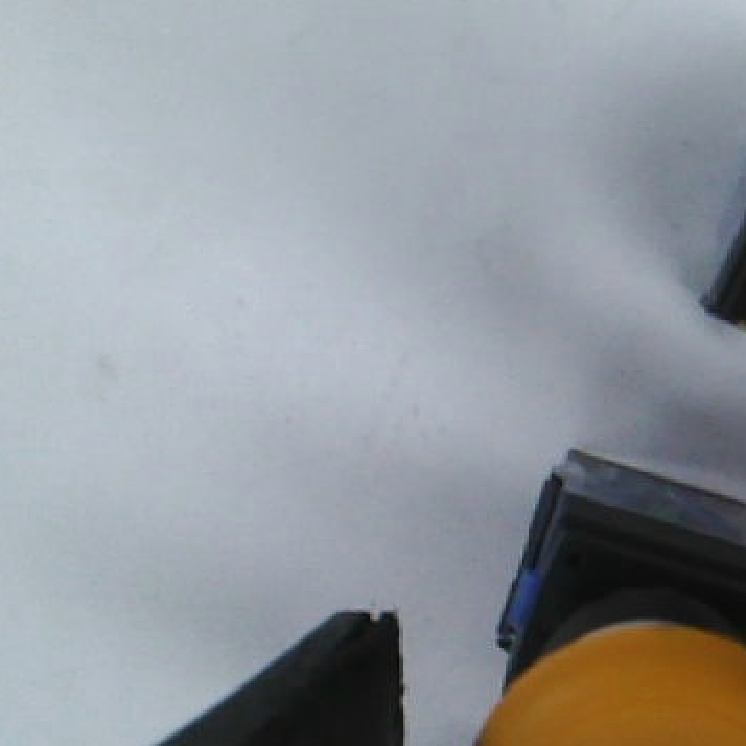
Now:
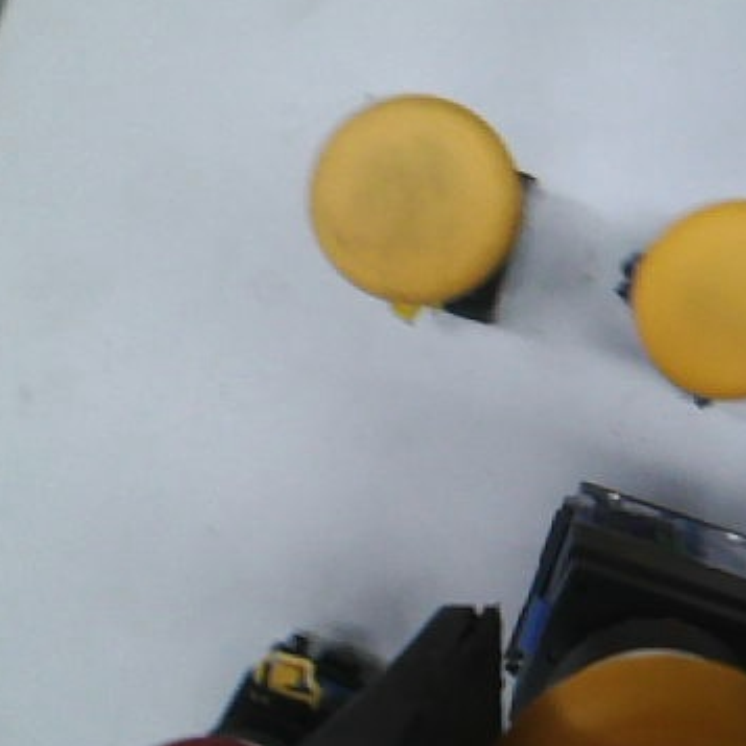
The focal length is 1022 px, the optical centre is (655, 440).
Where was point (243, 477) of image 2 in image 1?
[435, 535]
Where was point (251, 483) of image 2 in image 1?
[446, 546]
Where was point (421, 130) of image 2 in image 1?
out of view
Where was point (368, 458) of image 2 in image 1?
hidden
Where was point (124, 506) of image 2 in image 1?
[253, 553]
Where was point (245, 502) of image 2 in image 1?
[433, 571]
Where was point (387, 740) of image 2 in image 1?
on the gripper
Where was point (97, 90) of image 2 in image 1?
out of view
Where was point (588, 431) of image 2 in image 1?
out of view
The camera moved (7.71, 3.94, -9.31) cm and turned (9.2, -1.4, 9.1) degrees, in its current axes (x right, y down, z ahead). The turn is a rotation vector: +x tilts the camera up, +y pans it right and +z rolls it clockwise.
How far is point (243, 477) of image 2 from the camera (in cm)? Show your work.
Match in image 1: (435, 535)
Lens distortion: small
Corrected for the turn = (435, 535) rotated by (-9.2, 1.4, -9.1) degrees = (486, 736)
Shift in y = 736 - 477 = 259 px
Pixels from centre = 736 - 440 = 296 px
Depth = (focal length * move down - pixels from centre * move ahead) / shift = (1022 * 3.94 - 296 * (-9.31)) / 259 = (4026.68 - (-2755.76)) / 259 = 6782.44 / 259 = 26.2 cm
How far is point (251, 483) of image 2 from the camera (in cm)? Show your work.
Match in image 1: (446, 546)
Lens distortion: small
Corrected for the turn = (446, 546) rotated by (-9.2, 1.4, -9.1) degrees = (499, 746)
Shift in y = 746 - 483 = 263 px
Pixels from centre = 746 - 440 = 306 px
Depth = (focal length * move down - pixels from centre * move ahead) / shift = (1022 * 3.94 - 306 * (-9.31)) / 263 = (4026.68 - (-2848.86)) / 263 = 6875.54 / 263 = 26.1 cm
